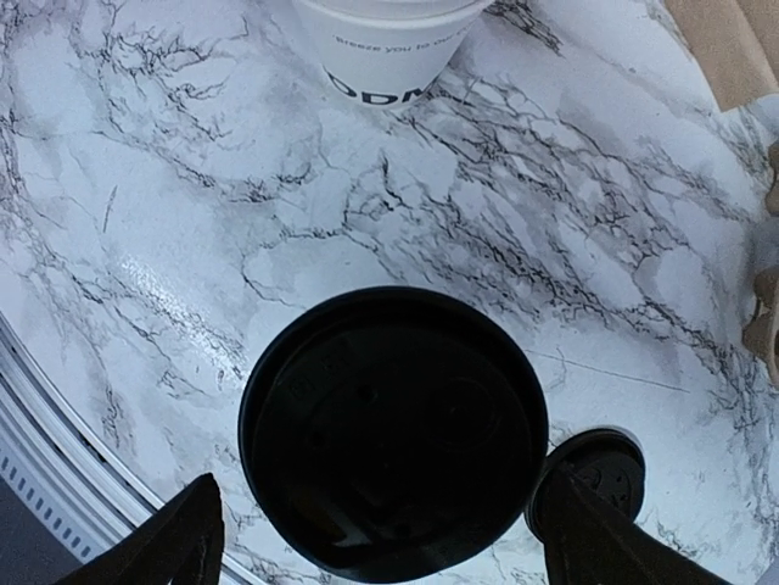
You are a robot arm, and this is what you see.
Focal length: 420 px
To bring the jaws onto the black lid located at x=393, y=429 vertically in the wrist view, the gripper should travel 1.4 centimeters up.
Counting only the direction the gripper points, the black lid located at x=393, y=429 is ahead of the jaw tips by 1.2 centimeters.
In this image, the depth of the lidless white cup located at x=382, y=61 is roughly 14.4 centimeters.
Aligning the fingers with the lidless white cup located at x=382, y=61, as seen in the wrist camera, takes a vertical move of 10.2 centimeters up.
